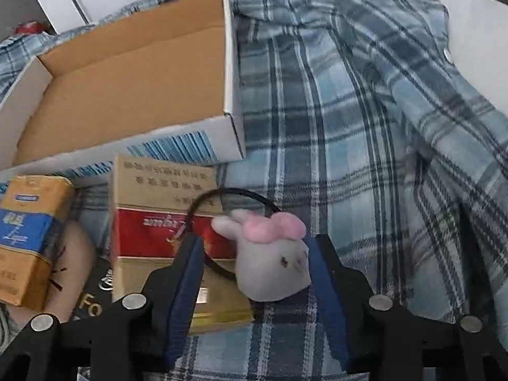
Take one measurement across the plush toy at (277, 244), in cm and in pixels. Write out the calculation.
Physical size ≈ 3.1 cm
Edges: (236, 263), (305, 233)
Size in pixels = √((305 − 236)² + (263 − 233)²) = 75 px
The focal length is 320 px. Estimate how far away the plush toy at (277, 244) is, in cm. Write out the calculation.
Distance = focal length × physical size / size in pixels = 320 × 3.1 / 75 = 13.2 cm
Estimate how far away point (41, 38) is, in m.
0.420
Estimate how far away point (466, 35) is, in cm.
23.7
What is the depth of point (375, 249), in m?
0.142
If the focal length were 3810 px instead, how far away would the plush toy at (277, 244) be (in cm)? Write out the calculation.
Distance = focal length × physical size / size in pixels = 3810 × 3.1 / 75 = 157.5 cm
